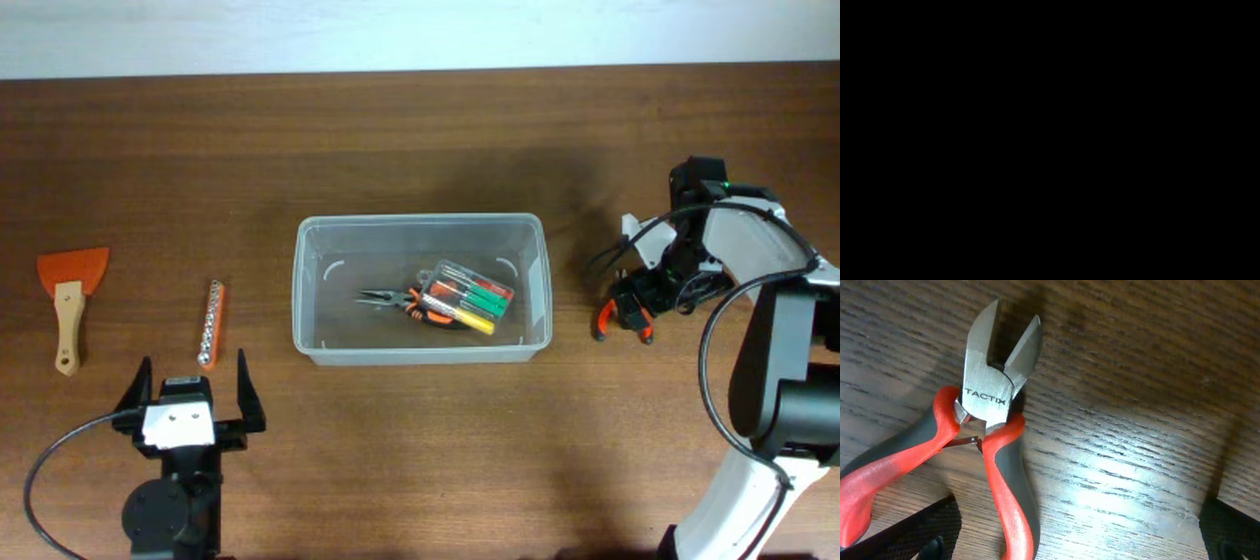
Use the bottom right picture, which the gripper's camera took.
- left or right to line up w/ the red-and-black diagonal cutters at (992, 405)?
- The red-and-black diagonal cutters at (992, 405)? left.
